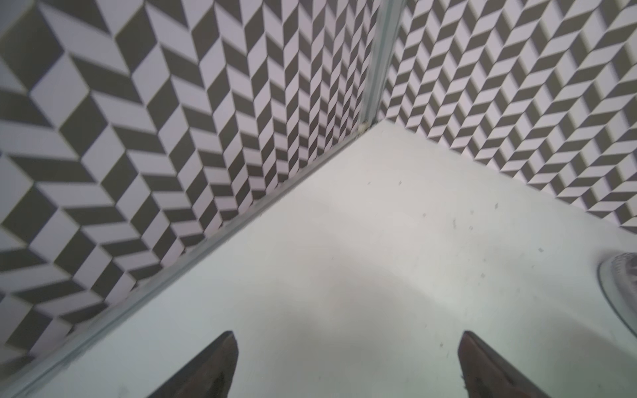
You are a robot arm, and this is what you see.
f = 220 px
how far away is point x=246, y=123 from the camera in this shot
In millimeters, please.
270 millimeters.
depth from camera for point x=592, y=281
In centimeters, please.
28.6 centimeters.
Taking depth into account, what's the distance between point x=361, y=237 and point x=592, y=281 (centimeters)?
30.5 centimeters.
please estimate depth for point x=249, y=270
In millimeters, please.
233 millimeters.
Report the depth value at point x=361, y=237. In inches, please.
11.0 inches.
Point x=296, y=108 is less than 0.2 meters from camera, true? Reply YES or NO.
NO.
